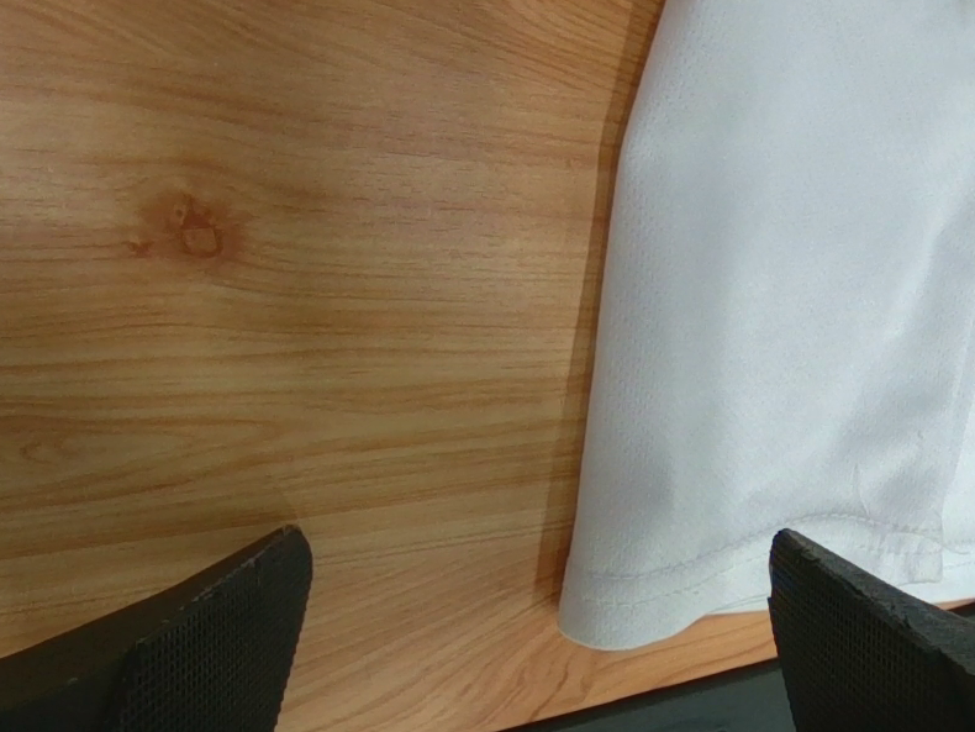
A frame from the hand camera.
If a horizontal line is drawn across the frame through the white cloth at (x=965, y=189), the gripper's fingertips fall below it.
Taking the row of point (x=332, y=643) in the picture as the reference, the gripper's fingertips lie above it.
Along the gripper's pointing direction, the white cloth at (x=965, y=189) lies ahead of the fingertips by 0.094 m.
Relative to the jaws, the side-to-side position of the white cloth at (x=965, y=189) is 0.105 m to the right.
